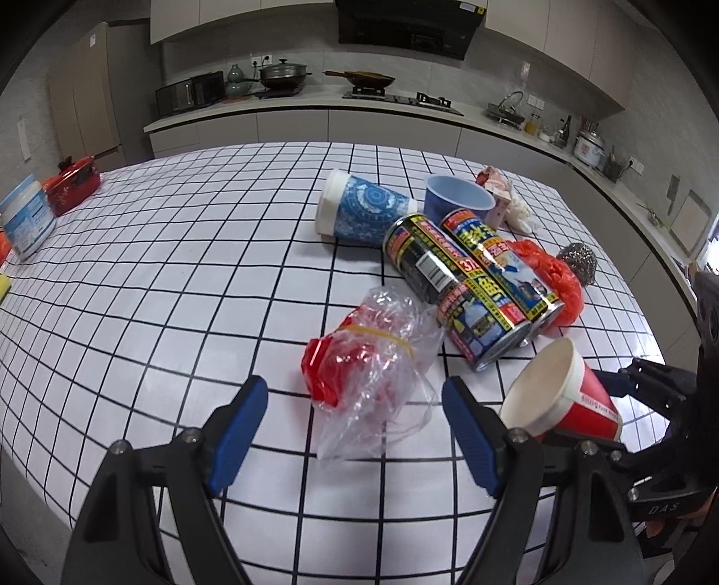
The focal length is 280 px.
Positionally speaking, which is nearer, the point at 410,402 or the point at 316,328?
the point at 410,402

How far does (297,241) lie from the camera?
26.9 cm

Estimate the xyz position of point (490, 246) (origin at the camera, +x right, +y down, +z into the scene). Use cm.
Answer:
(11.7, -5.0, 20.5)

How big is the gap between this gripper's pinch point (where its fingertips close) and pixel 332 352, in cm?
2.0

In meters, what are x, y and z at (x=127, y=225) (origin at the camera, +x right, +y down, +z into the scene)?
(-0.332, -0.122, 0.297)

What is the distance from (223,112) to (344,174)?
168.0 cm

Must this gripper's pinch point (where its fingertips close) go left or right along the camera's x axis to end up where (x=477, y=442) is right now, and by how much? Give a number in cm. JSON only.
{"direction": "right", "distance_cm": 4.2}

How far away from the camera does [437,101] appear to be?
1.331m

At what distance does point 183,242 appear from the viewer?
0.268m

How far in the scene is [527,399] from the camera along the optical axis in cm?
14.0

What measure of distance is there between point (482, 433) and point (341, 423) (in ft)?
0.221

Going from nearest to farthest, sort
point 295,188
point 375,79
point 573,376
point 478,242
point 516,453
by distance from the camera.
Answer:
point 516,453
point 573,376
point 478,242
point 295,188
point 375,79

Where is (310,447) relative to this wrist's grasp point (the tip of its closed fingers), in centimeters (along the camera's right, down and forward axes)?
(-2.3, 5.0, 1.8)

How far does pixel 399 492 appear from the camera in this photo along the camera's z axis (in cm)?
13.3

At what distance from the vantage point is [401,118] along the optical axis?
4.109 feet

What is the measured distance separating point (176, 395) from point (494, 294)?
230mm

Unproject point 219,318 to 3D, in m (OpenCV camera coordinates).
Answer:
(-0.106, 0.010, 0.205)

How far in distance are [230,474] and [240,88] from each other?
217.9 cm

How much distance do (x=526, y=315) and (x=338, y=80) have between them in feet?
6.951

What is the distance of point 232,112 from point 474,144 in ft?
4.888

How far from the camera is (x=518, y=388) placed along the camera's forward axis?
0.515ft

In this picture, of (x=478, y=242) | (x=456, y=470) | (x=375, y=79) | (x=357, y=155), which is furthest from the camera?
(x=375, y=79)

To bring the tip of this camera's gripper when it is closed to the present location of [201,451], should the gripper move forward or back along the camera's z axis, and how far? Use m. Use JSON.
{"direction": "back", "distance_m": 0.065}

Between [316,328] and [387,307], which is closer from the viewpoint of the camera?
[387,307]

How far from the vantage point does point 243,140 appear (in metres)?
1.396

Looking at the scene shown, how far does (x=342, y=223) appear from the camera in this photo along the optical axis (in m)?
0.233

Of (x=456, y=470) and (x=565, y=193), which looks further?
(x=565, y=193)
